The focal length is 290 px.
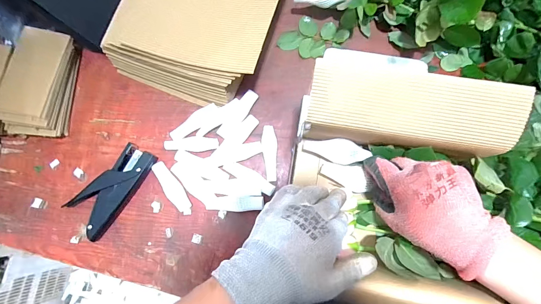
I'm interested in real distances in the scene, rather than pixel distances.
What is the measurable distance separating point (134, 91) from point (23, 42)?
0.596 feet

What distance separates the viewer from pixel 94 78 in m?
0.500

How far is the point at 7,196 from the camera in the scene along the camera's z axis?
47.4 cm

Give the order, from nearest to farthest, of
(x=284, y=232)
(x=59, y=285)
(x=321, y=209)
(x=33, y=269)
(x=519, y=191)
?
(x=284, y=232)
(x=321, y=209)
(x=519, y=191)
(x=33, y=269)
(x=59, y=285)

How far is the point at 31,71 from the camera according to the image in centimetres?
46.4

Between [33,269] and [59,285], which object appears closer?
[33,269]

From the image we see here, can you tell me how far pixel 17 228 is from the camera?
1.514 feet

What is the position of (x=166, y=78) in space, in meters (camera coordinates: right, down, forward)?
(-0.168, -0.119, 0.464)

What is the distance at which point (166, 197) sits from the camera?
454 mm

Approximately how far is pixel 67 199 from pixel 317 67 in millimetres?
447

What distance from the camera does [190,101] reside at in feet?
1.619

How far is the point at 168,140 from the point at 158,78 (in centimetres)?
10.2

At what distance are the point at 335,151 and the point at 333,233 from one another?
0.134m

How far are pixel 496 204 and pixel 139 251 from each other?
49.4 centimetres

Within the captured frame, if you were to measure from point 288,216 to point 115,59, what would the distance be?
394 millimetres

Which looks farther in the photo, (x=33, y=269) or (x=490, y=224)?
(x=33, y=269)

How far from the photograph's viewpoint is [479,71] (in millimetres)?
495

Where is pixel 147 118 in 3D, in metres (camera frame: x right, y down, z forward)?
(-0.210, -0.058, 0.491)

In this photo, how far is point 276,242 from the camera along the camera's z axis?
0.819ft

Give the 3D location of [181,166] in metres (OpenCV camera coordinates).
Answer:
(-0.144, 0.023, 0.463)

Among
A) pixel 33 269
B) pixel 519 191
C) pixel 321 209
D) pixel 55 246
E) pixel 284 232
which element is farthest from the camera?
pixel 33 269

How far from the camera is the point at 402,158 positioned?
31.3 centimetres

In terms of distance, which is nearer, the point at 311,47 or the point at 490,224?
the point at 490,224
